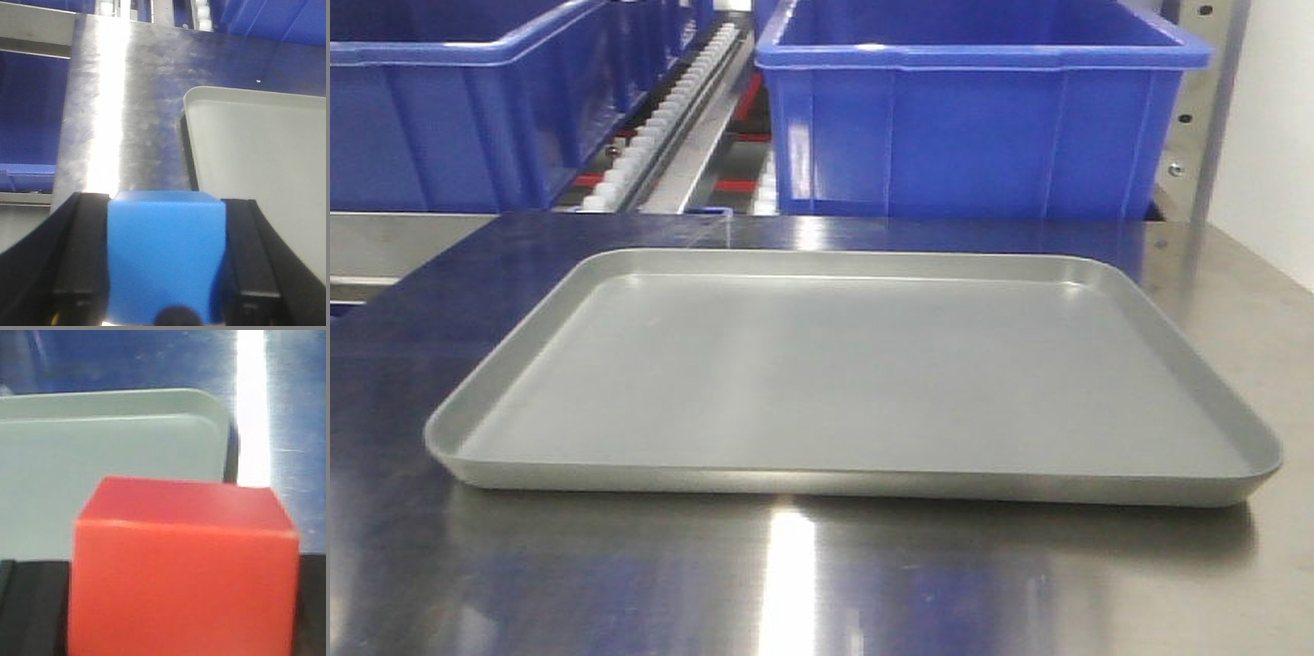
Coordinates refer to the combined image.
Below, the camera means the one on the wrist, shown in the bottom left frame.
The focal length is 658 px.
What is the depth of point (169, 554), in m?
0.097
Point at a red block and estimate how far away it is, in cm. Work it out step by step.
Location: (184, 592)
Edge pixels: (69, 602), (295, 618)
Size in the image = √((295 - 69)² + (618 - 602)²) = 227 px
Actual size ≈ 3.4 cm
Distance = focal length · actual size / size in the image = 658 · 3.4 / 227 = 9.9 cm
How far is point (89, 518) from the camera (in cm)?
9.8
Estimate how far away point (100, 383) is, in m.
0.467
